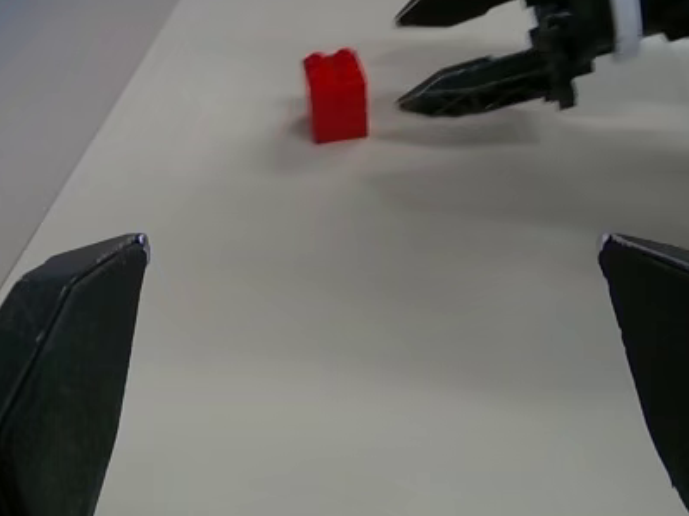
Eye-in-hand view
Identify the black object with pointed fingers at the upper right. It is a robot gripper.
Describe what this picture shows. A small red block sits on a pale surface near a second black gripper, with the dark fingers of the camera's own gripper at the left and right edges.
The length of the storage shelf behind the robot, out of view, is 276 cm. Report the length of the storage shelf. 276 cm
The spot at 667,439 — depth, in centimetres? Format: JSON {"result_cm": 8.7}
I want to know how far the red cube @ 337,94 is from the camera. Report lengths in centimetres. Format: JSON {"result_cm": 34.3}
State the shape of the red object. Roughly a rectangular block
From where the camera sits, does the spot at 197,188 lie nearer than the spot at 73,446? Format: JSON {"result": false}
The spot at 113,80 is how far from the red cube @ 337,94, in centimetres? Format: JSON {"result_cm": 17.2}
